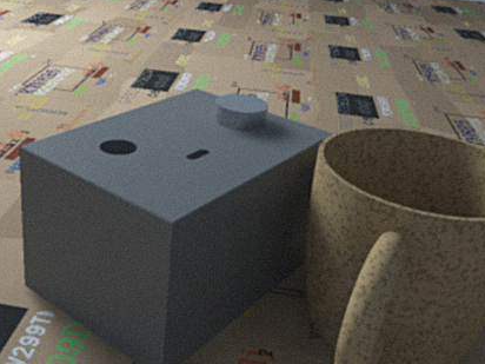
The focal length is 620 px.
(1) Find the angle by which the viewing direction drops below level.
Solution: 27°.
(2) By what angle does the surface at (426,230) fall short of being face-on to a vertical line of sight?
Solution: 90°.
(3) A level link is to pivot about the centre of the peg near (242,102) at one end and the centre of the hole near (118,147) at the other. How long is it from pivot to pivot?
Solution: 61 mm.
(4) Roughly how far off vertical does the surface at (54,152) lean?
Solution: 90°.
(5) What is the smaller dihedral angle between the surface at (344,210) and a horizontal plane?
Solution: 90°.
